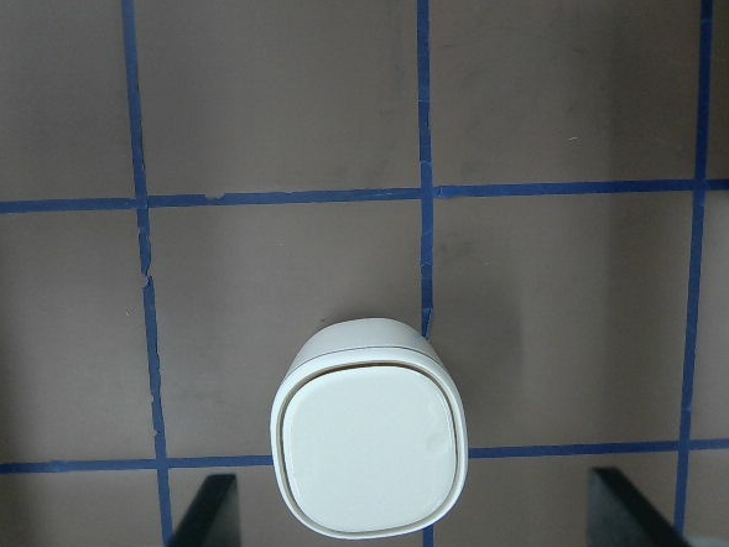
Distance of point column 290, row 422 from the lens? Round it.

Its depth is about 0.38 meters.

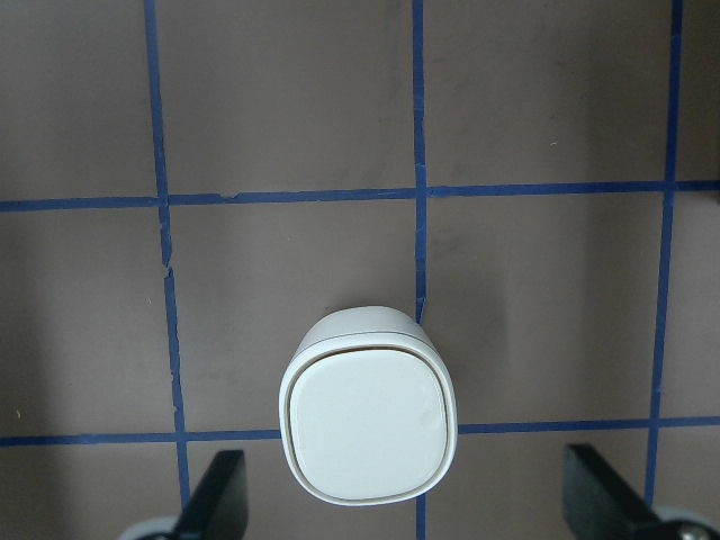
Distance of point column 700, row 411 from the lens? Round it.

Its depth is about 0.53 meters.

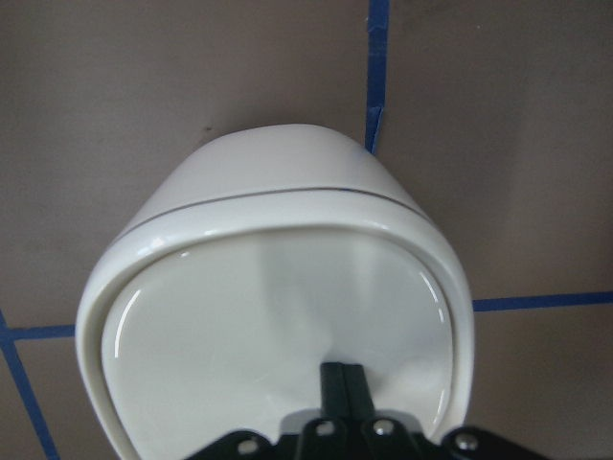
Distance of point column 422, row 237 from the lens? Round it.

Its depth is about 0.13 meters.

